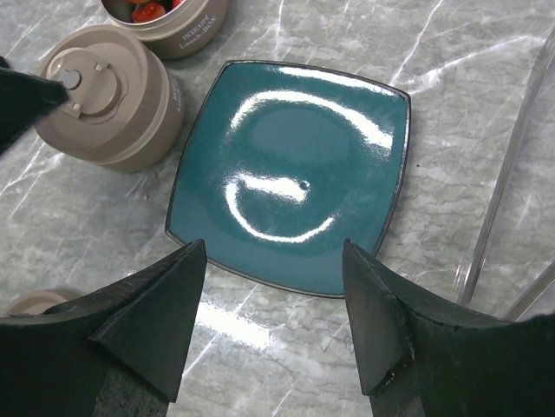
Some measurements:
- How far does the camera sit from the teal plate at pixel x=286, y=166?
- 29.0cm
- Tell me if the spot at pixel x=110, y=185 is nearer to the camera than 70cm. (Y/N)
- Y
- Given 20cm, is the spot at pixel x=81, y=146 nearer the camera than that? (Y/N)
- N
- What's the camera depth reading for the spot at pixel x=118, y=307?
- 7.7cm
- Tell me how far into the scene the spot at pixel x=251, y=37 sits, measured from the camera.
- 33.5cm
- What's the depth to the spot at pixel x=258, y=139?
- 29.8cm
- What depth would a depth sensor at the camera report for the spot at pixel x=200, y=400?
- 28.6cm
